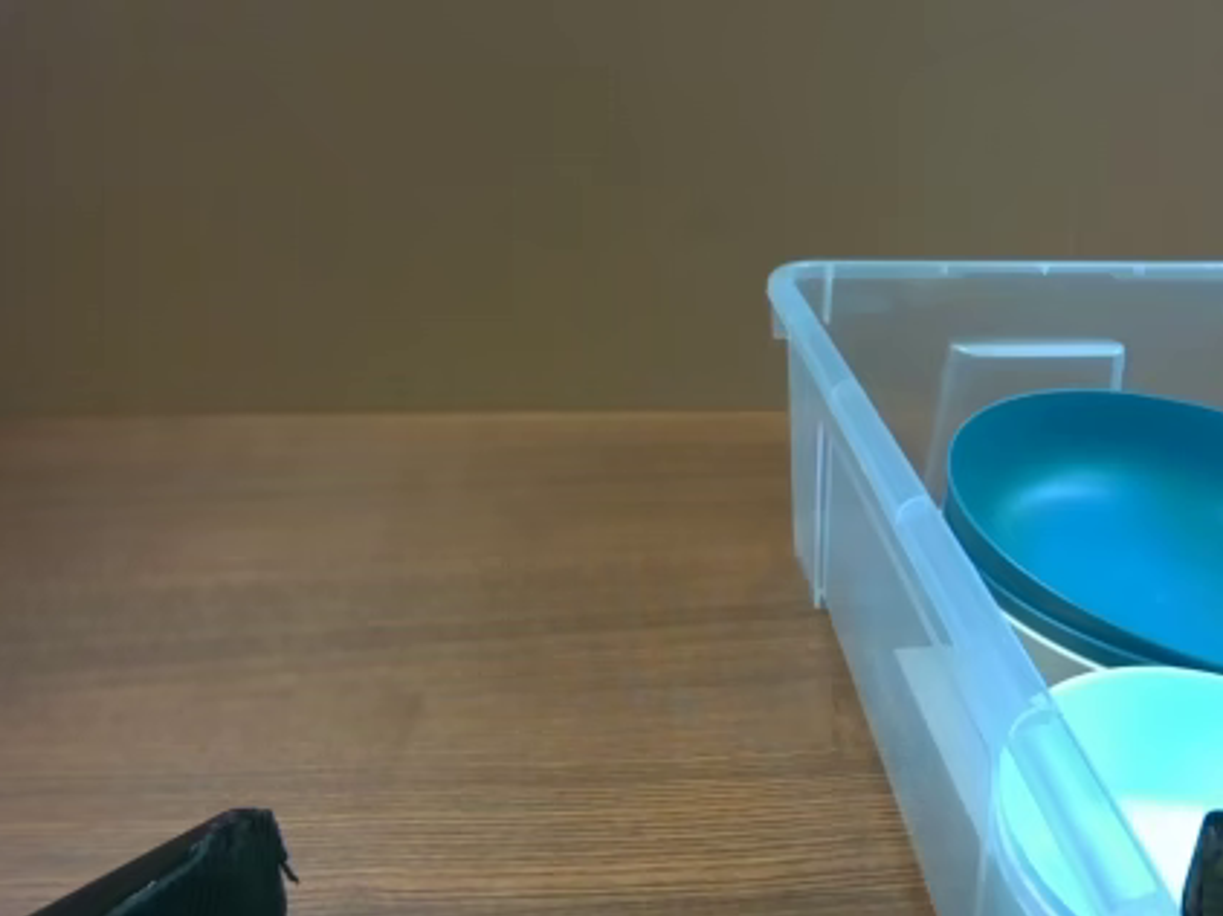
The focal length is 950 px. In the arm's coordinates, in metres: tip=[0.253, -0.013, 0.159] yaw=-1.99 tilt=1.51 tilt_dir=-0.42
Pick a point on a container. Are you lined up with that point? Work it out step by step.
Container: pixel (923, 337)
Going straight down, the gripper lands: below the picture
Gap right in the picture ≈ 0.089 m
Gap up in the picture ≈ 0.369 m
Picture right, in the arm's axes = (cos(yaw), sin(yaw)) = (cos(-1.99), sin(-1.99)) = (-0.407, -0.913)
Picture up, in the arm's axes = (-sin(yaw), cos(yaw)) = (0.913, -0.407)
Move = gap right · picture right + gap up · picture up = 0.089 · (-0.407, -0.913) + 0.369 · (0.913, -0.407) = (0.301, -0.231) m
Target = tip + move = (0.253, -0.013) + (0.301, -0.231) = (0.554, -0.244) m
Length of the move = √(0.301² + (-0.231)²) = 0.379 m
Lined up (within 0.02 m)? 0.379 ≥ 0.02, so no
